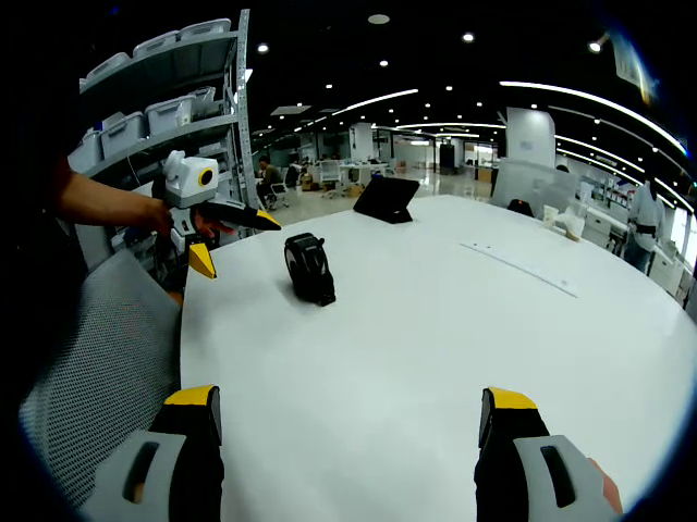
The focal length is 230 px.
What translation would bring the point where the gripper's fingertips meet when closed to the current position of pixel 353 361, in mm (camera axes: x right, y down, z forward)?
(-3, 28, 107)

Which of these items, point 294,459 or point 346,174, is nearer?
point 294,459

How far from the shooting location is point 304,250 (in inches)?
12.21

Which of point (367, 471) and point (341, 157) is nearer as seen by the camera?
point (367, 471)

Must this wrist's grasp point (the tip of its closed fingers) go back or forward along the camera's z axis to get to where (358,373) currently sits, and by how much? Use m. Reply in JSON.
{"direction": "forward", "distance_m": 0.092}

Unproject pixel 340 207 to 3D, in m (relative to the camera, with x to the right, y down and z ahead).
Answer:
(-0.197, -1.164, 3.729)

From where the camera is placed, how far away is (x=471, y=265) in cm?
39.9

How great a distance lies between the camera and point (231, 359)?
0.236 meters

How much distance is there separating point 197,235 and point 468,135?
6.178m

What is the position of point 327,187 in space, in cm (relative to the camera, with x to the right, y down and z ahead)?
(-54.9, -197.1, 480.5)

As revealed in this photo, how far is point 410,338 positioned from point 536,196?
110.0 centimetres

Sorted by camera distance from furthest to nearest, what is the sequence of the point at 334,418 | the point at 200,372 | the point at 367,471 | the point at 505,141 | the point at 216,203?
the point at 505,141
the point at 216,203
the point at 200,372
the point at 334,418
the point at 367,471

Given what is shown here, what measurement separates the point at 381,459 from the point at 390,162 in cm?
543.2

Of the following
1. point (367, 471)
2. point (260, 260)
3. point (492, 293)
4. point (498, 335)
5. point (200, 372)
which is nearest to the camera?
point (367, 471)

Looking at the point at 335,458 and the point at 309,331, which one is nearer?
the point at 335,458

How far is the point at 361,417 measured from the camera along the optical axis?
0.175 m

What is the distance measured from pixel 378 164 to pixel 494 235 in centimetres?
481.0

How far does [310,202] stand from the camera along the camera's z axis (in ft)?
13.663

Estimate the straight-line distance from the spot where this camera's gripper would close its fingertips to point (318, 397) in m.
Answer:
0.093

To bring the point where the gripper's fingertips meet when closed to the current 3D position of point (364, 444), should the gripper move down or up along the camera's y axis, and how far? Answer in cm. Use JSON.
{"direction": "down", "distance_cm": 7.4}

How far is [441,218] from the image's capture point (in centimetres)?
67.0

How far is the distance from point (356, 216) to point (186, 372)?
2.028ft

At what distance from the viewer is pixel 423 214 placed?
708 millimetres

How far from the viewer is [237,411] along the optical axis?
17.4 centimetres

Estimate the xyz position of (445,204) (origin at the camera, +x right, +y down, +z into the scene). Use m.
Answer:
(0.373, -0.286, 0.833)

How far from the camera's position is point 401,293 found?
33.5cm

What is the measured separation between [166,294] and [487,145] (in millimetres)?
6165
